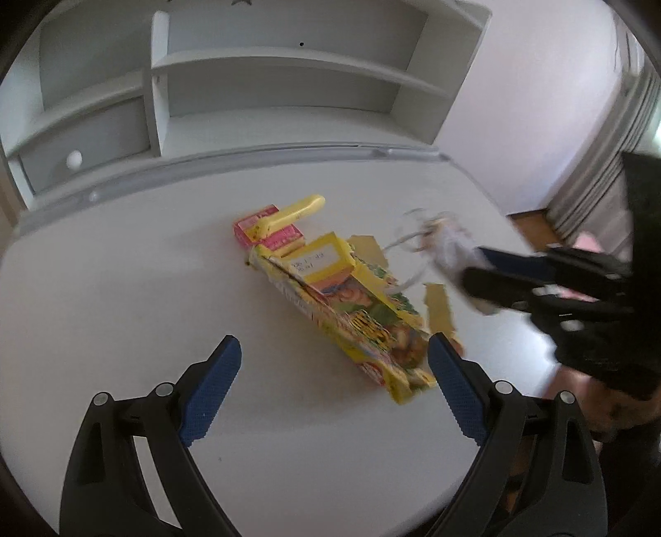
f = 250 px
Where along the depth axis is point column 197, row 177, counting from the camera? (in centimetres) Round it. 24
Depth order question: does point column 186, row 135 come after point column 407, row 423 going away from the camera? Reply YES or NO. YES.
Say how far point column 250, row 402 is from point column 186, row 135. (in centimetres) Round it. 34
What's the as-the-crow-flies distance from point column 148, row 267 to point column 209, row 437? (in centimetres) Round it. 14
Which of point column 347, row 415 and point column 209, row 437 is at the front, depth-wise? point column 209, row 437
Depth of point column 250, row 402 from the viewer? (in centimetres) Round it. 14
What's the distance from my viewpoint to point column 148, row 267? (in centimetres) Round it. 17
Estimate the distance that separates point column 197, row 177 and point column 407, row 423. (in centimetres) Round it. 30
